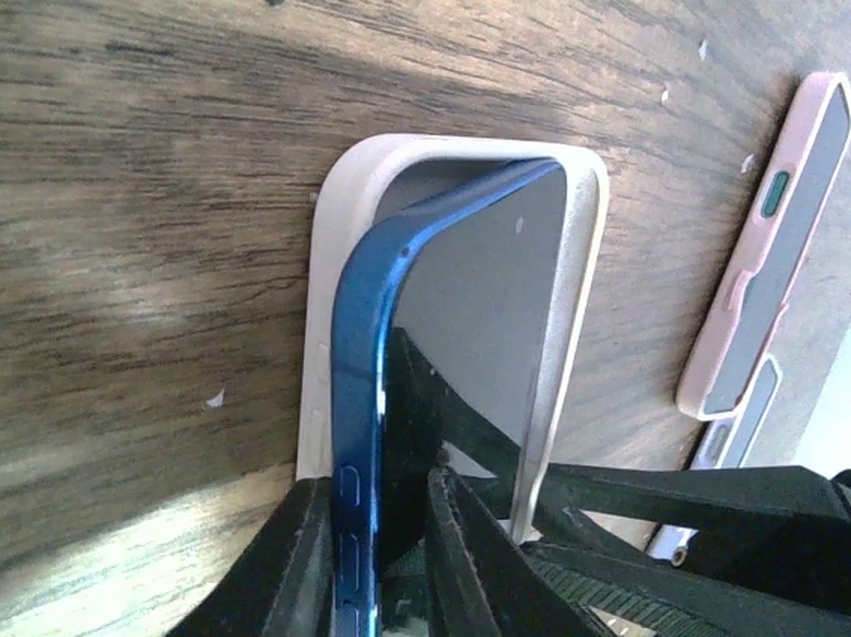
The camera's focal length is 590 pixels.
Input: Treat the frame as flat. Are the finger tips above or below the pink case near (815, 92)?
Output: Below.
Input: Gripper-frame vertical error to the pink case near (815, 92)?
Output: 1.9 in up.
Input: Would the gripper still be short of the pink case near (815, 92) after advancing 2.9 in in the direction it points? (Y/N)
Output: Y.
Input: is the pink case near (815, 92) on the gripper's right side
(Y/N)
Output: Y.
